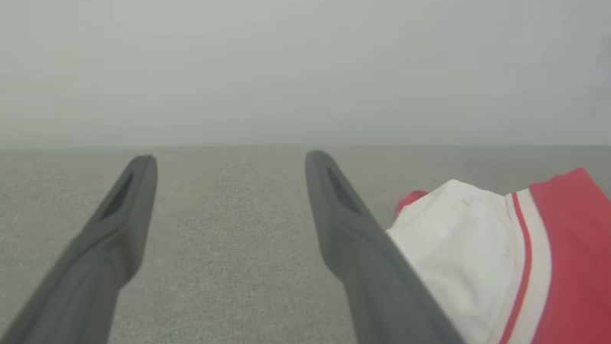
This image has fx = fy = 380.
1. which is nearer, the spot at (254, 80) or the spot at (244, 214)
The closer one is the spot at (244, 214).
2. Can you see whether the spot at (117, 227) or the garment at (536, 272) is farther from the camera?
It would be the garment at (536, 272).
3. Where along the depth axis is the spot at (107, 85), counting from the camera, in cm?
Depth: 51.7 cm.
